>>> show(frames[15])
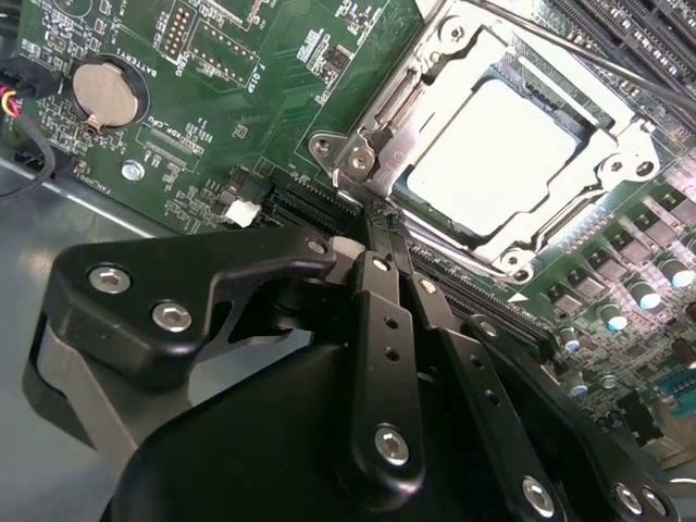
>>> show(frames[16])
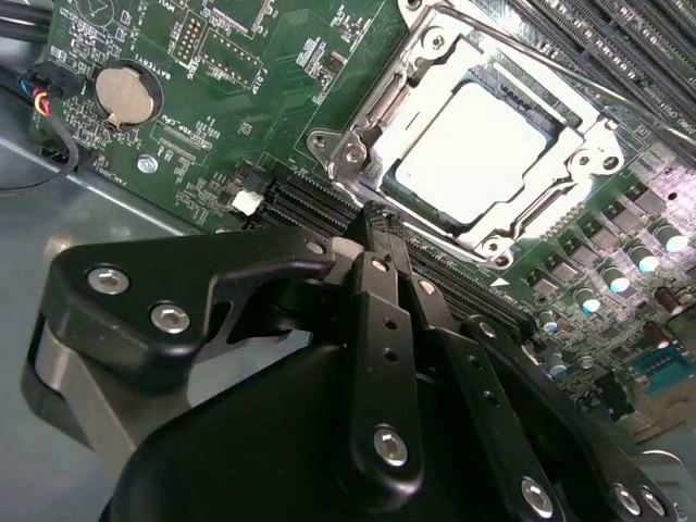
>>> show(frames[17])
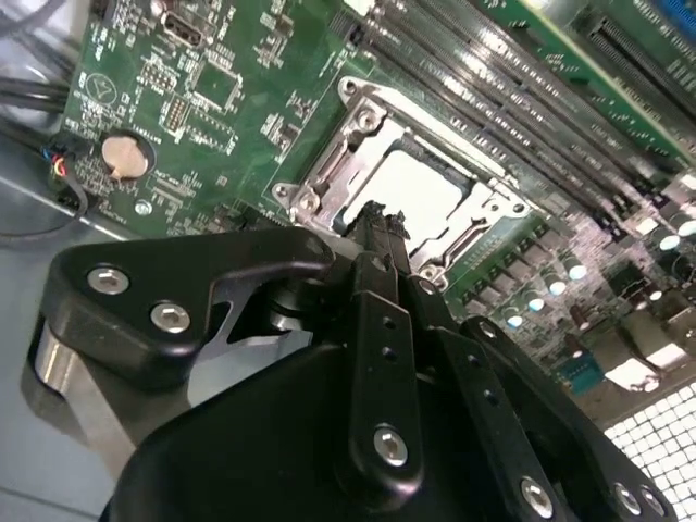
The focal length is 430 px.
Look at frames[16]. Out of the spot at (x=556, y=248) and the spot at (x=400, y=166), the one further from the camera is the spot at (x=556, y=248).
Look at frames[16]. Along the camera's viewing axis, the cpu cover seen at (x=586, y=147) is 15 cm out.
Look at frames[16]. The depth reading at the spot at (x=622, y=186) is 17 cm.
